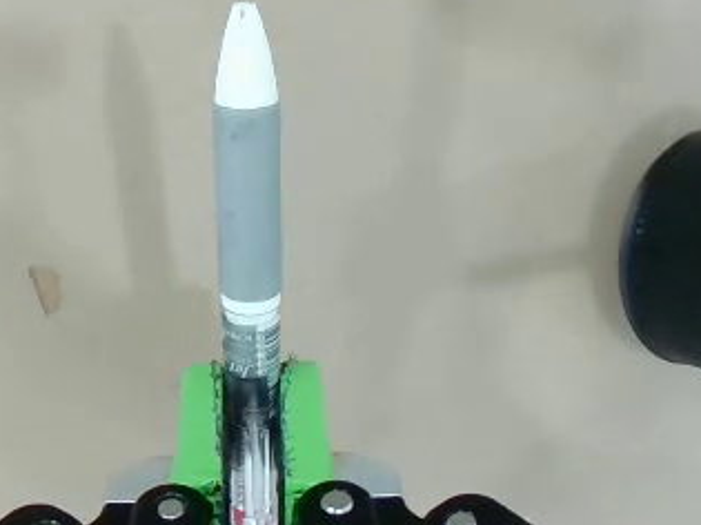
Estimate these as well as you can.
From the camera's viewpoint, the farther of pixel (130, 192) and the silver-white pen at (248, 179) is pixel (130, 192).
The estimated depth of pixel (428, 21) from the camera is 8.5 inches.
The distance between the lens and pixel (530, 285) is 9.5 inches.
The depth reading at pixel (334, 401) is 8.9 inches.
